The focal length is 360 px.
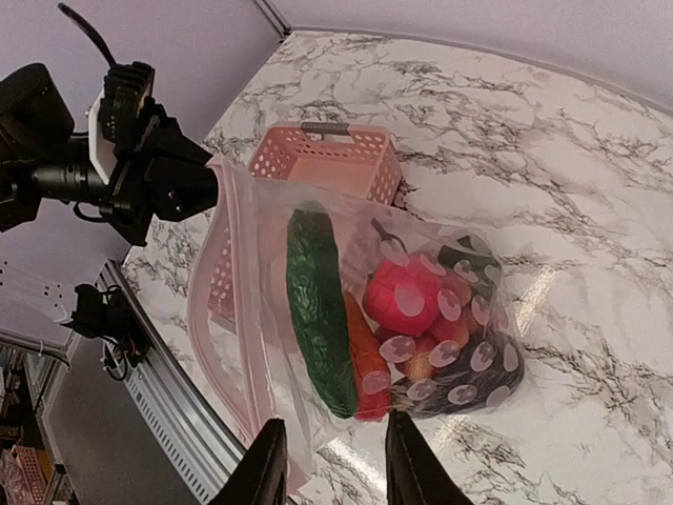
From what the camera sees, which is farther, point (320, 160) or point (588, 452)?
point (320, 160)

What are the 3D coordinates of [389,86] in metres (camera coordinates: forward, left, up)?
(0.559, -0.103, 0.271)

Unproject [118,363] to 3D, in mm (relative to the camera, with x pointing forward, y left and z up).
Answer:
(629, 426, -231)

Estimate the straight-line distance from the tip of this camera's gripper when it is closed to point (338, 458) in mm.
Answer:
351

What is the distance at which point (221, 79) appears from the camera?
0.79 m

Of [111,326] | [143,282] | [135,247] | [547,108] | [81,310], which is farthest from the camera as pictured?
[135,247]

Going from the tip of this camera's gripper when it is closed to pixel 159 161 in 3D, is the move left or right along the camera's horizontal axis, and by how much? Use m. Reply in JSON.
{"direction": "left", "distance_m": 0.118}

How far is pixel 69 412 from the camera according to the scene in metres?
0.67

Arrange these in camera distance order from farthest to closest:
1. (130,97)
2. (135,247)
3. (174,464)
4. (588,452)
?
(135,247) > (174,464) > (588,452) > (130,97)

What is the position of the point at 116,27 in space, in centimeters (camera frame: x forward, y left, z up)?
(55.7, 43.1, 45.2)

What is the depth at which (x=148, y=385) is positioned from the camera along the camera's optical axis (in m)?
0.57

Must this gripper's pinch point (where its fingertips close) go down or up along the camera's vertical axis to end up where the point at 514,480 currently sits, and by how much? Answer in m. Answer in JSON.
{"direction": "down", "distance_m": 0.188}

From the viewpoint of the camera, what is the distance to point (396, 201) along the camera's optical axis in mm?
474

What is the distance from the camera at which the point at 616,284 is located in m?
0.31

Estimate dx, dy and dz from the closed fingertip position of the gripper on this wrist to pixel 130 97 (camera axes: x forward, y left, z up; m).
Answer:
(0.070, 0.107, 0.134)

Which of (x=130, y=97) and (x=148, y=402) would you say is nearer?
(x=130, y=97)

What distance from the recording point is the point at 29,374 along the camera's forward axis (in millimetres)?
848

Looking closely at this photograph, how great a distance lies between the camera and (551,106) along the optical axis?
1.357ft

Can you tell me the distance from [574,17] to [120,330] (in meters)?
0.92

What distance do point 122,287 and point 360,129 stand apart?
1.995 ft

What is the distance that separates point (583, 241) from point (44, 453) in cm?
153.3

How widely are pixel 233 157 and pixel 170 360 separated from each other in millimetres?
395

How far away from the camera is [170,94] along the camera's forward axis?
0.72 metres

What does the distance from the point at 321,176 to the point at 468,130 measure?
0.23 m

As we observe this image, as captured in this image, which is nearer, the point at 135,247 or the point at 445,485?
the point at 445,485

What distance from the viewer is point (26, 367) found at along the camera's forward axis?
87.6 centimetres

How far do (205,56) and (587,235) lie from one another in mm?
824
